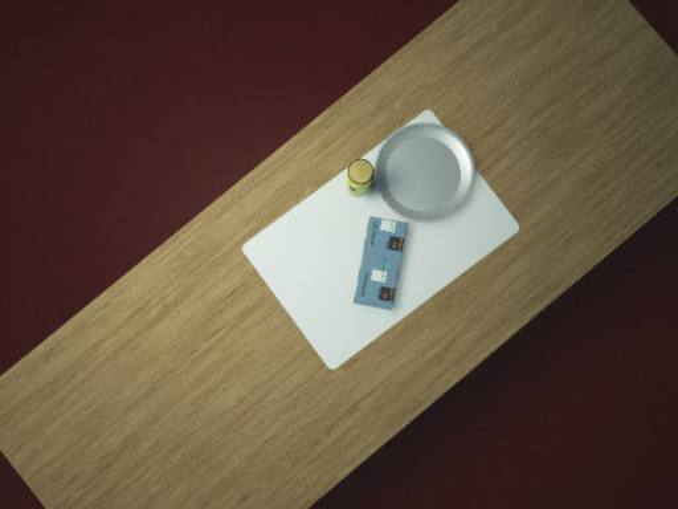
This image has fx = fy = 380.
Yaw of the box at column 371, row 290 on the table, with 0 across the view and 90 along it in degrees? 79
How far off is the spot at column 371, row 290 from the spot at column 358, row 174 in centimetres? 26
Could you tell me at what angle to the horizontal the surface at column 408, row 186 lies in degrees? 0
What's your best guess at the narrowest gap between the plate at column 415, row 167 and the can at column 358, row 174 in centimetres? 1
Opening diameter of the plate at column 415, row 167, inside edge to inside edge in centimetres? 22
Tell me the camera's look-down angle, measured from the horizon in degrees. 88
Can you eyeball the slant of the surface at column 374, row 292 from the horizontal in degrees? 0
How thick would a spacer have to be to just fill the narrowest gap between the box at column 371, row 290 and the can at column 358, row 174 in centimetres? 5
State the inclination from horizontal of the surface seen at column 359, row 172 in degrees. 1
